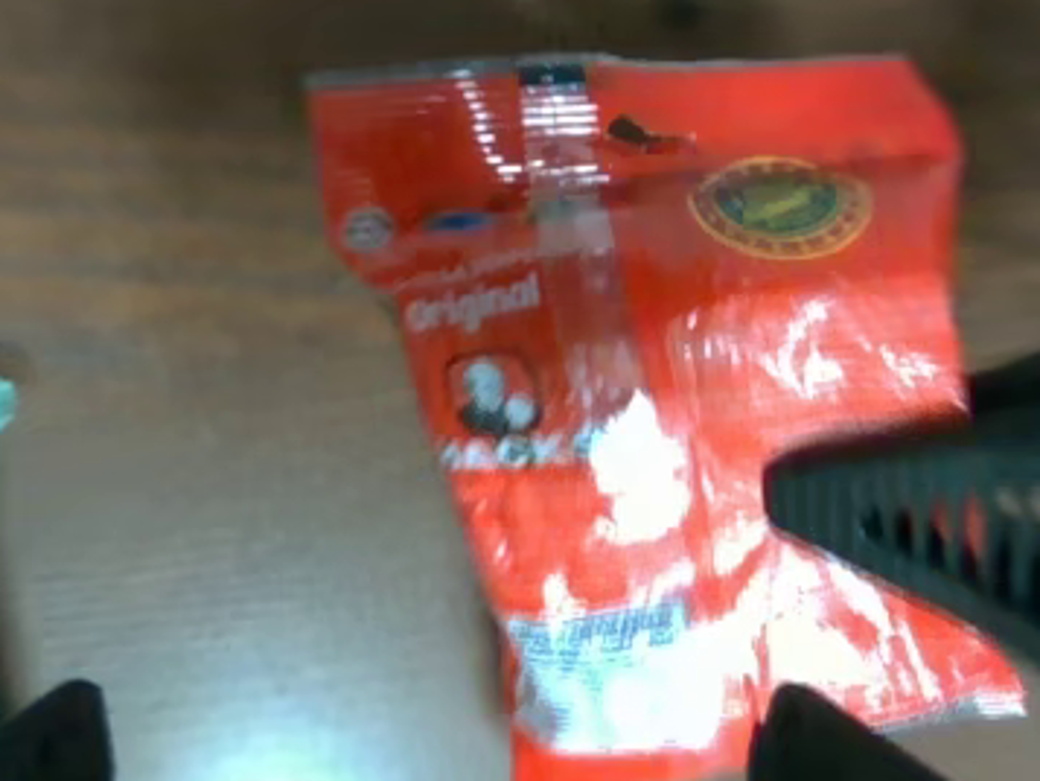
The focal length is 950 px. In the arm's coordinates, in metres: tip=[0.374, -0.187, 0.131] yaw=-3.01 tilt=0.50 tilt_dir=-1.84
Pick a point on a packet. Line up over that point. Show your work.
Packet: pixel (697, 301)
Spot straight below the gripper: (301, 540)
Error right in the picture: about 0.058 m
Error up in the picture: about 0.051 m
Picture right, in the arm's axes = (cos(yaw), sin(yaw)) = (cos(-3.01), sin(-3.01)) = (-0.991, -0.131)
Picture up, in the arm's axes = (-sin(yaw), cos(yaw)) = (0.131, -0.991)
Move = error right * picture right + error up * picture up = 0.058 * (-0.991, -0.131) + 0.051 * (0.131, -0.991) = (-0.051, -0.058) m
Goal = tip + move = (0.374, -0.187) + (-0.051, -0.058) = (0.323, -0.245) m
Length of the move = sqrt((-0.051)^2 + (-0.058)^2) = 0.077 m
Lined up to begin with (within 0.02 m)? 0.077 >= 0.02, so no
